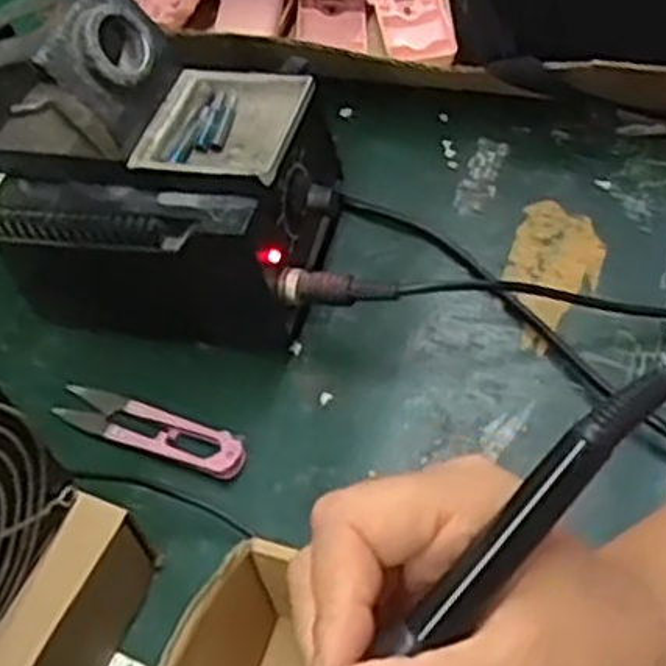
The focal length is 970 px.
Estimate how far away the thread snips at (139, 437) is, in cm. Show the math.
Endpoints: (54, 408), (240, 472)
Real span ≈ 9.5 cm
Span in the image = √((240 - 54)² + (472 - 408)²) = 197 px
Depth = focal length × real span / span in the image = 970 × 9.5 / 197 = 46.8 cm
